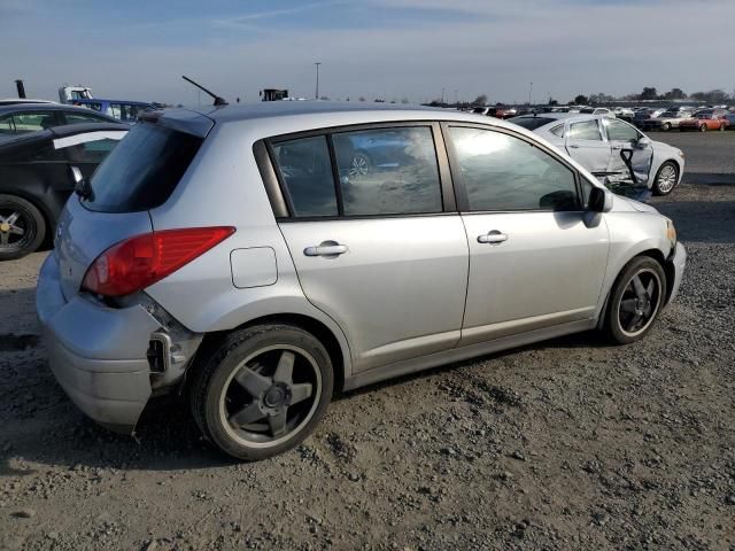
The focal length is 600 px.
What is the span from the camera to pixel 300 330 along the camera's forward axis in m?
2.90

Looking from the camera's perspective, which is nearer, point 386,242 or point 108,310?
point 108,310

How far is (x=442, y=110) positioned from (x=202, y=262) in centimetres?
175

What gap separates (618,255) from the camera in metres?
4.02

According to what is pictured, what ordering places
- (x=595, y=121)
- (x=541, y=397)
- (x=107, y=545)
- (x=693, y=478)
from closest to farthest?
1. (x=107, y=545)
2. (x=693, y=478)
3. (x=541, y=397)
4. (x=595, y=121)

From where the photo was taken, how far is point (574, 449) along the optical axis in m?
3.11

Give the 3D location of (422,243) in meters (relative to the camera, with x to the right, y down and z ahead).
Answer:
(0.29, -0.17, 3.17)

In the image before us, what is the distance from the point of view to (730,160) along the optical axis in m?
19.9

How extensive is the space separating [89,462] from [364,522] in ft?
4.59

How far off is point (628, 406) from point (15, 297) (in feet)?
15.8

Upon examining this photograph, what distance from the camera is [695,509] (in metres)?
2.67

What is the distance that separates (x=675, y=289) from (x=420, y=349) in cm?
245

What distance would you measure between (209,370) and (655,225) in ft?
10.8

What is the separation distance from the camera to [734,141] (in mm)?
30766

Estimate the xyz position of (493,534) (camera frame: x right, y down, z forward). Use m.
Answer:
(0.52, 1.08, 2.49)

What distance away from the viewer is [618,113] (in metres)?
46.5

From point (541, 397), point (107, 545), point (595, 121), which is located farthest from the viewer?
point (595, 121)

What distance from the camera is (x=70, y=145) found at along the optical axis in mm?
6617

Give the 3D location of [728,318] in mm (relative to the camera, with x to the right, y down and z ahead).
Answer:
(2961, 353, 4918)

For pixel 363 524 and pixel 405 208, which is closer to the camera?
pixel 363 524

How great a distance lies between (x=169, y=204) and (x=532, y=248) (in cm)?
208

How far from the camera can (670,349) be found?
4.35 metres

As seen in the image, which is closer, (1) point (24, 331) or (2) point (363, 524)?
(2) point (363, 524)
